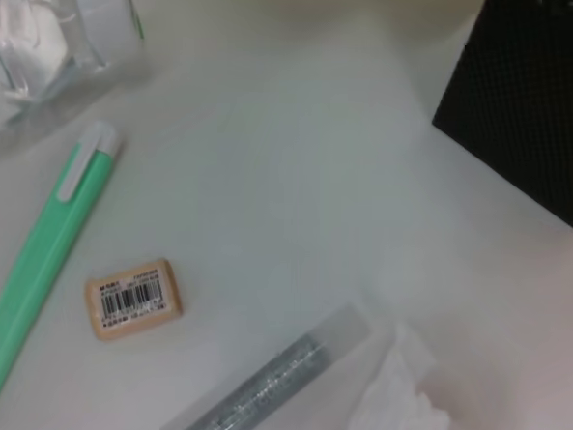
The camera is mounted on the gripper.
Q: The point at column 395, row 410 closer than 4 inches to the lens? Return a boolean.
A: False
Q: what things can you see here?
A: there's a green and white pen-like stick, a small tan block with a barcode label, a clear plastic tube or strip, some crumpled white tissue, a black textured object and some clear plastic in the corner, all on a white surface.
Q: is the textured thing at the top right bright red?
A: no, it's black
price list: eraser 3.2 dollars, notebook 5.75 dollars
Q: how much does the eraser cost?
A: the eraser costs 3.2 dollars.
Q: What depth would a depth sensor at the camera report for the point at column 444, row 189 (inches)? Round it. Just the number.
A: 9
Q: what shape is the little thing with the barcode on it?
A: it's roughly a rectangular block with rounded corners.
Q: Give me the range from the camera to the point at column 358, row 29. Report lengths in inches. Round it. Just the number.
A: 10
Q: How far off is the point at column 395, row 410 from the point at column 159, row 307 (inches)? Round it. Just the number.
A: 4
